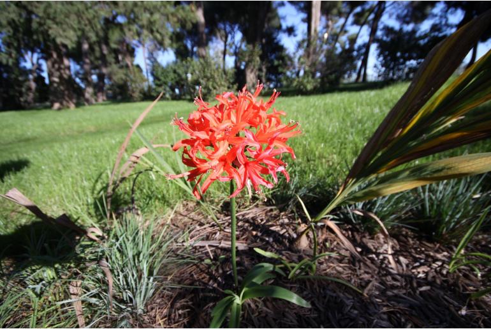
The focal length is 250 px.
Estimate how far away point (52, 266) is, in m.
0.39
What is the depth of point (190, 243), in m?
0.48
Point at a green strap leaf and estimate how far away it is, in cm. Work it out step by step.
Position in the image: (274, 294)
Edge pixels: (244, 289), (309, 303)
Apparent size = sqrt((309 - 244)**2 + (303 - 289)**2) = 66 px
True size ~ 8.2 cm
Distance from the camera = focal length * true size / apparent size = 250 * 8.2 / 66 = 31.1 cm
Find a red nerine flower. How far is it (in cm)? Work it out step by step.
Position in the image: (235, 141)
Edge pixels: (174, 150), (298, 130)
Apparent size = sqrt((298 - 174)**2 + (150 - 130)**2) = 126 px
True size ~ 15.4 cm
Distance from the camera = focal length * true size / apparent size = 250 * 15.4 / 126 = 30.6 cm
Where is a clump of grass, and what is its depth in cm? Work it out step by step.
Position in the image: (139, 261)
Edge pixels: (132, 315), (145, 221)
Apparent size = sqrt((145 - 132)**2 + (315 - 221)**2) = 95 px
True size ~ 15.3 cm
Distance from the camera = focal length * true size / apparent size = 250 * 15.3 / 95 = 40.3 cm
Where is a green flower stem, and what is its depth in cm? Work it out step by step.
Position in the image: (233, 234)
Edge pixels: (231, 180), (236, 286)
Apparent size = sqrt((236 - 231)**2 + (286 - 180)**2) = 106 px
True size ~ 13.7 cm
Distance from the camera = focal length * true size / apparent size = 250 * 13.7 / 106 = 32.3 cm
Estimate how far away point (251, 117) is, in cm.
31.4
